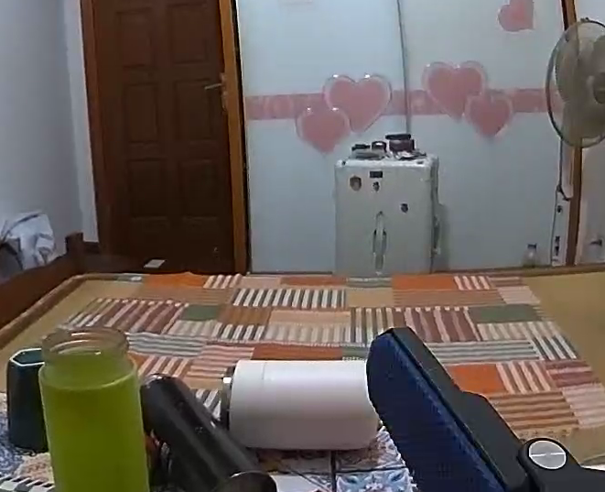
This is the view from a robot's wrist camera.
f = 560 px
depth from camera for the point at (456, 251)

2.43 m.

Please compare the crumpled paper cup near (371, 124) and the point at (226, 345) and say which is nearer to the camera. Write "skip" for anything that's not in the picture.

skip

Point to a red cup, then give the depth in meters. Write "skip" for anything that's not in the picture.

skip

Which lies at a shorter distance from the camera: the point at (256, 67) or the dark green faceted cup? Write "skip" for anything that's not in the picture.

The dark green faceted cup.

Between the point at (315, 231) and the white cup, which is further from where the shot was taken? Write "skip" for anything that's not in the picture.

The point at (315, 231).

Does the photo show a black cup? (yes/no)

Yes.

